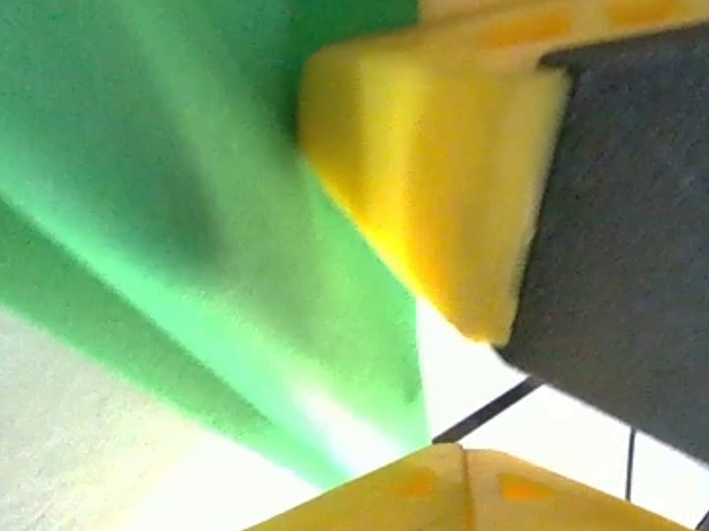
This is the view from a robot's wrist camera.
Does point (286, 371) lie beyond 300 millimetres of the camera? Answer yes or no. no
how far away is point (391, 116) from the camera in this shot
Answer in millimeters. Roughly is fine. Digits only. 84
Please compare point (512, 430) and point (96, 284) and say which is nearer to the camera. point (96, 284)
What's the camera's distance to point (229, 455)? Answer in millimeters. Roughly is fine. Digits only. 106
